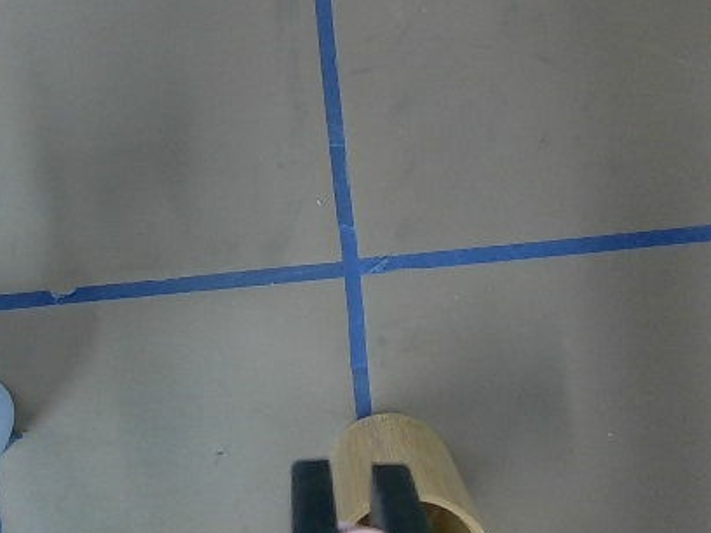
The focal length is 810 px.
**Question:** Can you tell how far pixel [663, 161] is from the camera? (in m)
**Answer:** About 0.503 m.

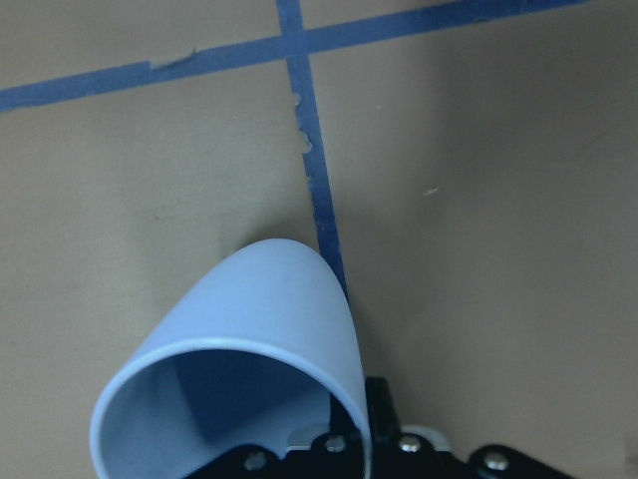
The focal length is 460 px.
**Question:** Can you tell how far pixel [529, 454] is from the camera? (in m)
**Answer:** About 0.248 m.

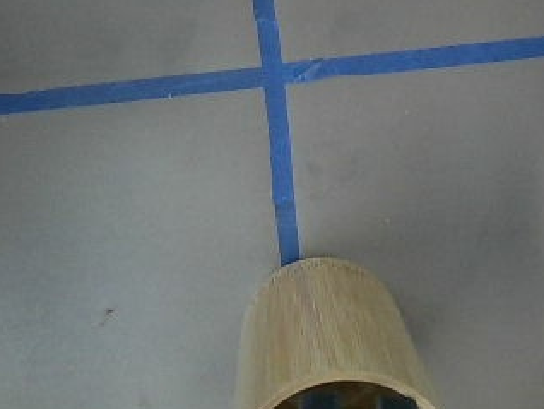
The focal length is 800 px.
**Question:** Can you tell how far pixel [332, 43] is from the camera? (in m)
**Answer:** About 0.372 m.

